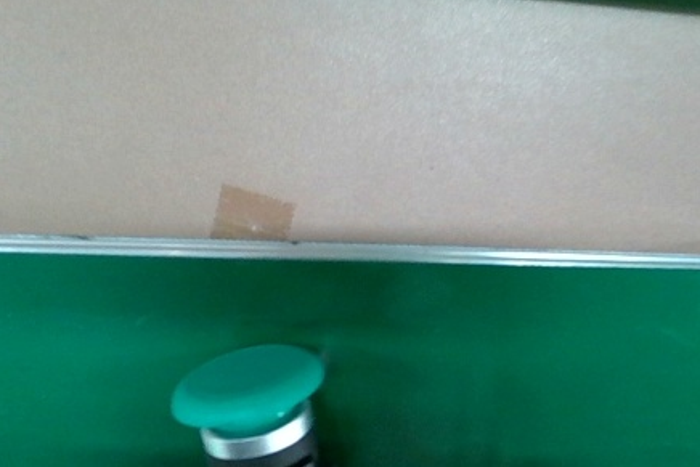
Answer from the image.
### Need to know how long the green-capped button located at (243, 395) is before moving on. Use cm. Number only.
4.1

